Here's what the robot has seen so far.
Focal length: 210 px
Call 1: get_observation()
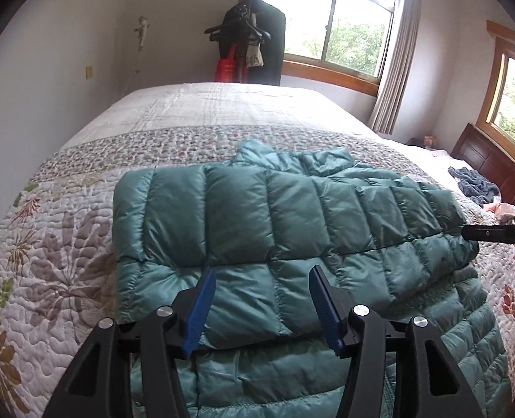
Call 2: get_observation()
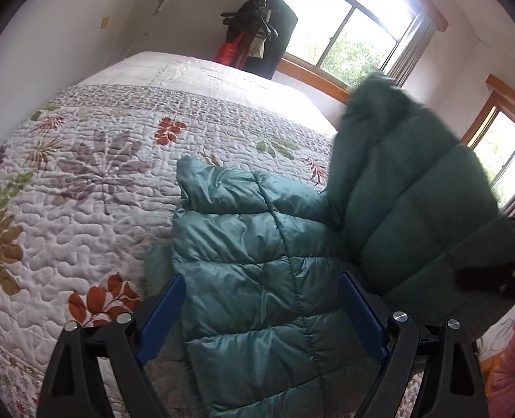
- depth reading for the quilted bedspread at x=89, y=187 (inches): 8.2
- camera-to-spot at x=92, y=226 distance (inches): 7.1
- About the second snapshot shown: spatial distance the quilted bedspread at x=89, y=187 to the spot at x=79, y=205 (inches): 1.3
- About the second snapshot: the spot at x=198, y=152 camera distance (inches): 13.2
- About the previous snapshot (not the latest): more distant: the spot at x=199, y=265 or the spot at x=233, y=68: spot at x=233, y=68
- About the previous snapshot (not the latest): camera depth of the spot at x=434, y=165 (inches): 50.9
